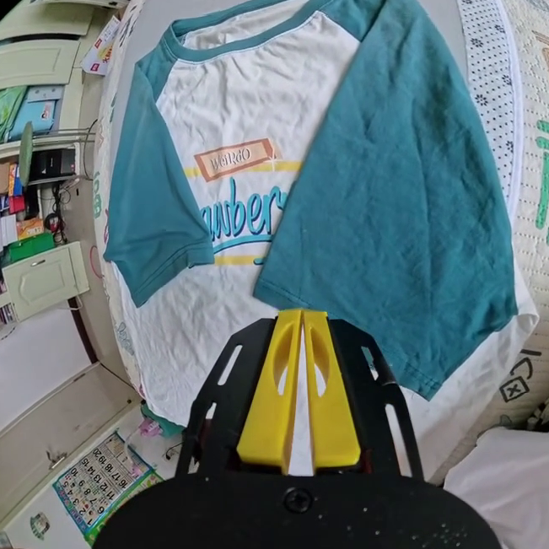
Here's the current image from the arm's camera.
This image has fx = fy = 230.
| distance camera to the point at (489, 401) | 6.2 inches |
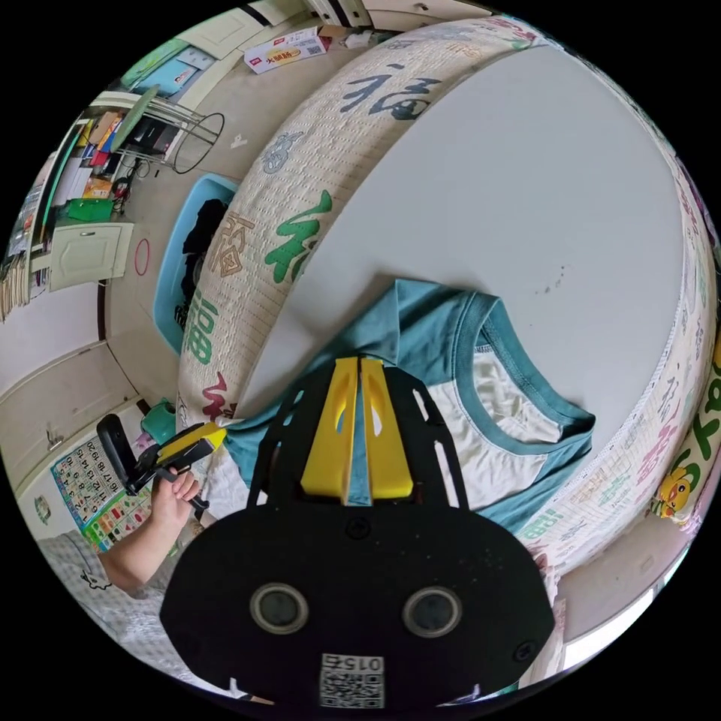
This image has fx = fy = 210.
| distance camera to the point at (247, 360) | 9.4 inches |
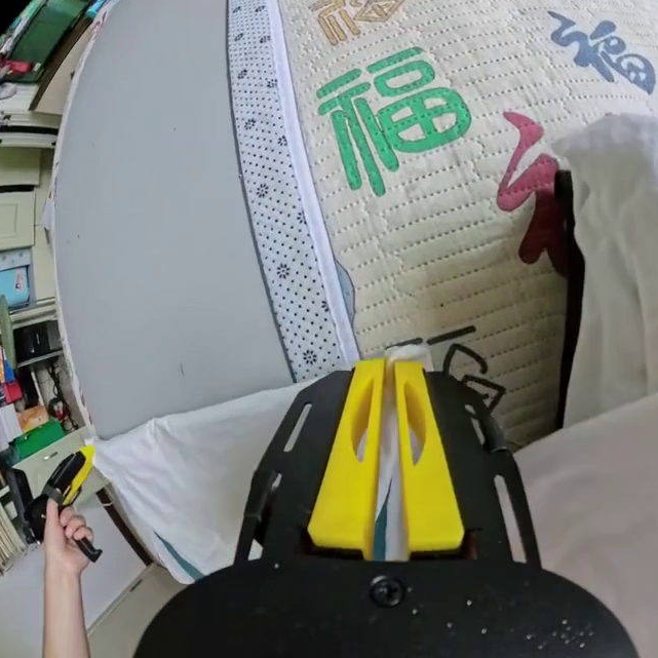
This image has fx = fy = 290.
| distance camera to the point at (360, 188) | 7.2 inches |
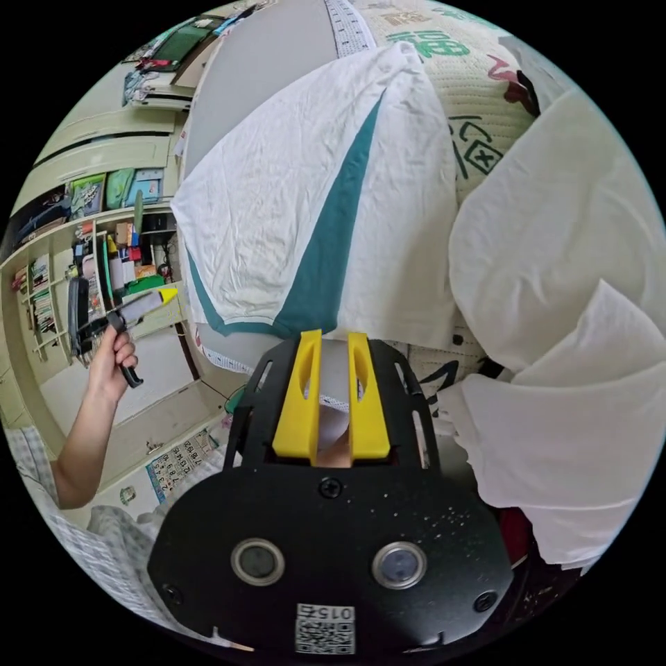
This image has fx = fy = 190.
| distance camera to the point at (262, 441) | 2.4 inches |
